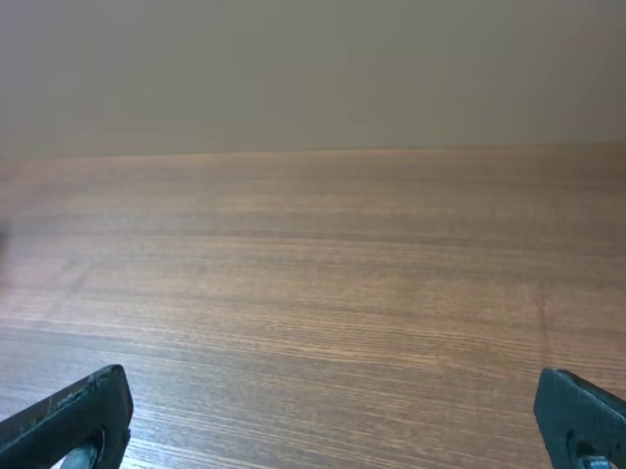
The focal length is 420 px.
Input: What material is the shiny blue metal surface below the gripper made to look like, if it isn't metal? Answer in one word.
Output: Wood
Input: How far away from the viewer does the pale wall seen at (347, 65) sit? In m, please.
Output: 0.556 meters.
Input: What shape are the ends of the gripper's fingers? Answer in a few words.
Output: Blunt, with angled edges
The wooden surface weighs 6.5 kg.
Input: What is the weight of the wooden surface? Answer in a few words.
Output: 6.5 kg
Input: Need depth of pixel (498, 387) from the camera. In m, please.
Output: 0.274 meters.
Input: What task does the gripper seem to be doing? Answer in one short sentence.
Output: No task is evident, as the gripper is open over a bare surface with nothing in its grasp.
Input: Need depth of pixel (582, 41) from the camera. In m, please.
Output: 0.465 meters.
